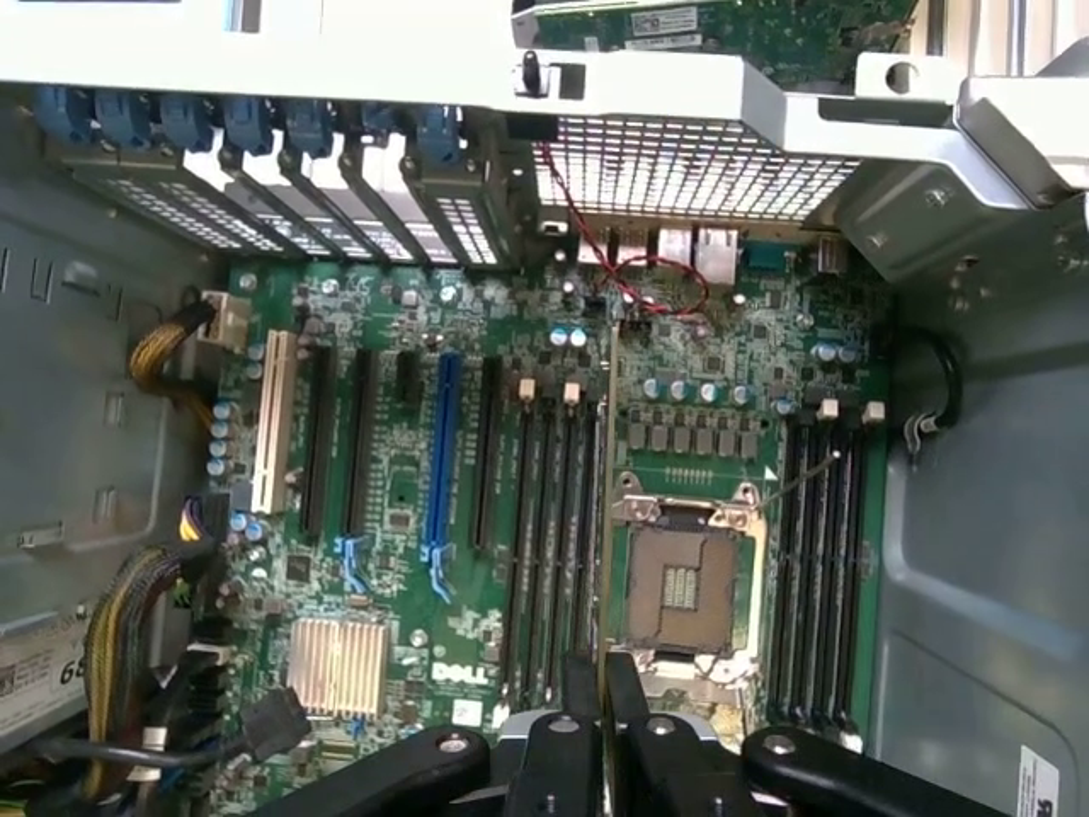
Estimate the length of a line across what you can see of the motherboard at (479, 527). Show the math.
Physical size ≈ 30.5 cm
Edge pixels: (229, 538), (880, 510)
Apparent size = sqrt((880 - 229)^2 + (538 - 510)^2) = 652 px
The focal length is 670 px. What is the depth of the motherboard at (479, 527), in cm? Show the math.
Distance from the camera = focal length * physical size / apparent size = 670 * 30.5 / 652 = 31.3 cm
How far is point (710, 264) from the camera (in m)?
0.290
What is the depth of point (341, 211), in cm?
25.9
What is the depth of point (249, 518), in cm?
32.0
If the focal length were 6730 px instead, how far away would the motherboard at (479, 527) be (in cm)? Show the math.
Distance from the camera = focal length * physical size / apparent size = 6730 * 30.5 / 652 = 314.8 cm
